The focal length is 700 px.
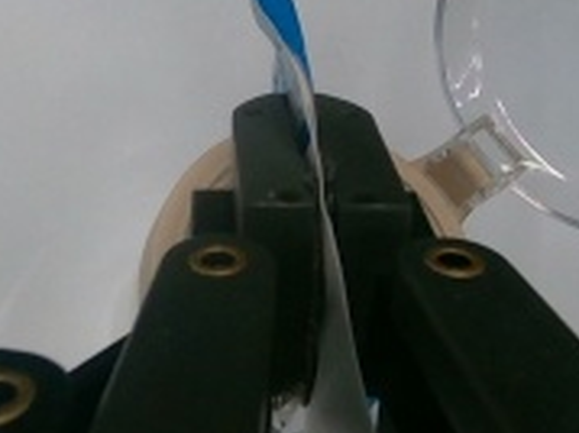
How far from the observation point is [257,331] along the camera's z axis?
0.227ft

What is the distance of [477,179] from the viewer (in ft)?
0.576

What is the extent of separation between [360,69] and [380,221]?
8.75 inches

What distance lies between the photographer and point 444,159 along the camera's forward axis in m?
0.177

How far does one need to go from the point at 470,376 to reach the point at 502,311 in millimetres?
11

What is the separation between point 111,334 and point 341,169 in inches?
6.17

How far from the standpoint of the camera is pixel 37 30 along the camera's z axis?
0.260 m

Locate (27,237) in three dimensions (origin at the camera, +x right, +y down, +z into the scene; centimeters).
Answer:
(-8.9, 0.7, 23.4)

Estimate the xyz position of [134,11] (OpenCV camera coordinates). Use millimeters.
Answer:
(-63, -83, 276)

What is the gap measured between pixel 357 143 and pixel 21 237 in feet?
0.532

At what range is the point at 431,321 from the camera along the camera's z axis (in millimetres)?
72

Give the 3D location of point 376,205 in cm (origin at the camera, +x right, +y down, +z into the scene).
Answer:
(1.1, -0.2, 9.0)

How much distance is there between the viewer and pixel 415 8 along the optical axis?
323 mm

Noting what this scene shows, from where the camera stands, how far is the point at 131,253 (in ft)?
0.800

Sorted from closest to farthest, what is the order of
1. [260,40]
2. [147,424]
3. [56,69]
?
[147,424], [56,69], [260,40]

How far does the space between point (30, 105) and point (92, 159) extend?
0.031 m

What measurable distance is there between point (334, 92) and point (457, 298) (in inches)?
8.94

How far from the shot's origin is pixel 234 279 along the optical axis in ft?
0.255

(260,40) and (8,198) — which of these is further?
(260,40)

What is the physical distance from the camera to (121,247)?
0.244 metres

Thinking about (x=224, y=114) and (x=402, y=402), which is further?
(x=224, y=114)

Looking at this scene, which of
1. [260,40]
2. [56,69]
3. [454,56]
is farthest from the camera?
[260,40]

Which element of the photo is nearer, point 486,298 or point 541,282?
point 486,298
